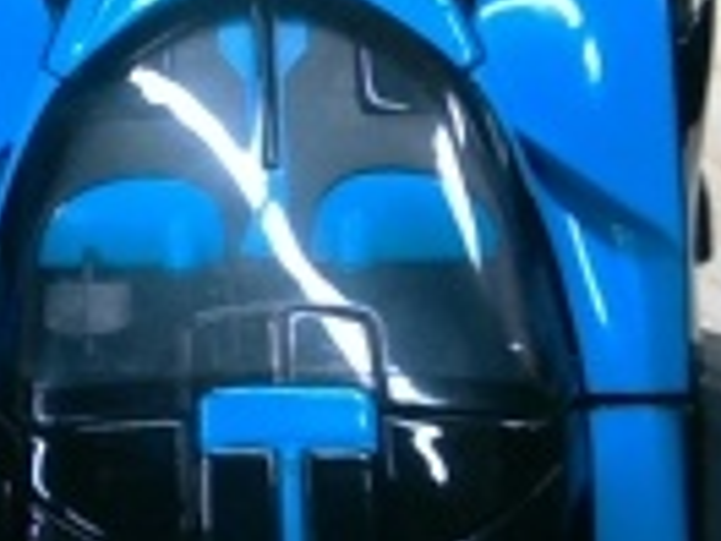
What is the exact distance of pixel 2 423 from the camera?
0.242ft

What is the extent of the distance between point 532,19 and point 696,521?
1.37 inches

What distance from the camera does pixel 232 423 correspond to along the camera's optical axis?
7.1 cm

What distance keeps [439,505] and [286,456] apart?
0.034 feet

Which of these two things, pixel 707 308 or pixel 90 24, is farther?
pixel 707 308

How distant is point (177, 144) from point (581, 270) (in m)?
0.03

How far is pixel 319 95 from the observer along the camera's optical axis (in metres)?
0.08

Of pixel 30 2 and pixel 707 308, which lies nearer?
pixel 30 2

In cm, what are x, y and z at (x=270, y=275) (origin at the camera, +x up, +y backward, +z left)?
(0.0, -7.5, 0.6)

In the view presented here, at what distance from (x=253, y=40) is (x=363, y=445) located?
27mm

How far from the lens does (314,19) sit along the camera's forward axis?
0.261ft

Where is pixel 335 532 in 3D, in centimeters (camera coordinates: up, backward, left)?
(-1.6, -7.1, 0.2)

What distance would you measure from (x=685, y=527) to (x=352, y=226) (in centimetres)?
2.9

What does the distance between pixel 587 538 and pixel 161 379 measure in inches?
1.15

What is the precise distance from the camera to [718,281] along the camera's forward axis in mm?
211

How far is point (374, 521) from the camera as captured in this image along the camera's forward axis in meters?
0.07

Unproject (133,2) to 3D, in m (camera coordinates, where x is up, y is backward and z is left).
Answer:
(0.018, -0.078, 0.015)

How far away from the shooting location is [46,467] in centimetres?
7.2

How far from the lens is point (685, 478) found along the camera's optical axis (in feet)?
0.27

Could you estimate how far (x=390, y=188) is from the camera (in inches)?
3.06
